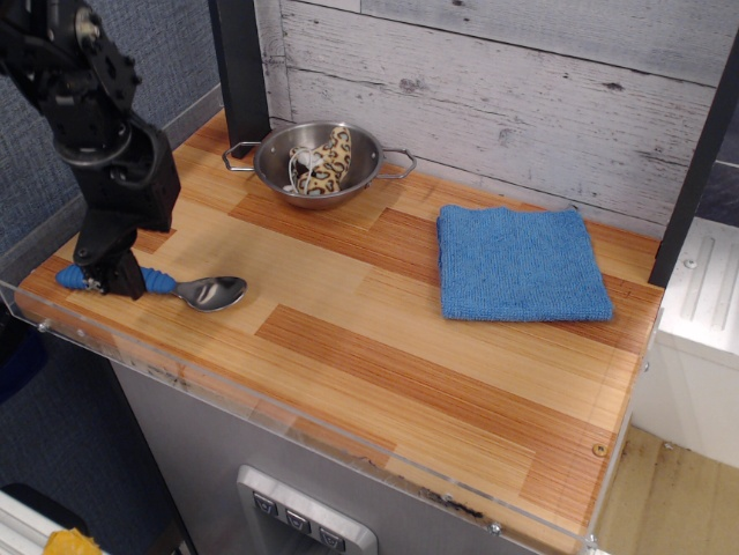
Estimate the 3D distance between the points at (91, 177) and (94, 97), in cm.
5.3
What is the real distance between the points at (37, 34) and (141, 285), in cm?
18.3
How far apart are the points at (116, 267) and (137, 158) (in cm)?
7.1
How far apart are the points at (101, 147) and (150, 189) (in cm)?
3.2
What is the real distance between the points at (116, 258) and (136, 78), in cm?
10.0
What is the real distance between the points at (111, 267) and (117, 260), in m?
0.007
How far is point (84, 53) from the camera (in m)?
0.312
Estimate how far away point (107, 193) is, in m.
0.384
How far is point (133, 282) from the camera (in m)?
0.417
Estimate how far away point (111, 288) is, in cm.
43.9
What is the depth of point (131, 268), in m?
0.410
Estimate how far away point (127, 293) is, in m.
0.441
